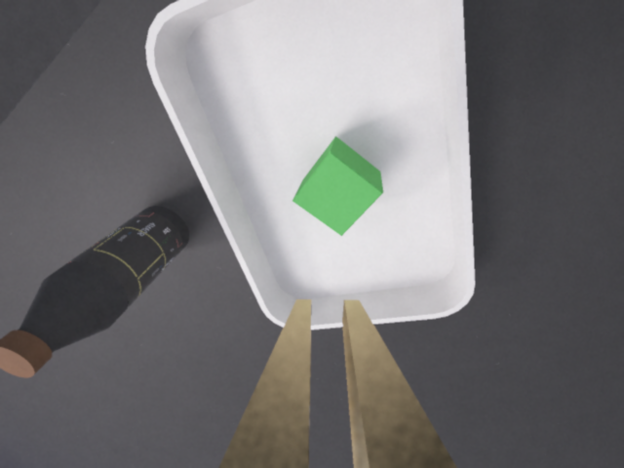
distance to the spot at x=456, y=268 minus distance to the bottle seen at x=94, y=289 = 7.0 cm.
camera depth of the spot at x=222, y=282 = 36.4 cm.
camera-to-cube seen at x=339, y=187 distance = 22.5 cm.
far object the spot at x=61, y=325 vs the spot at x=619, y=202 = The spot at x=619, y=202.
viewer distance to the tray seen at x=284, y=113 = 25.3 cm.
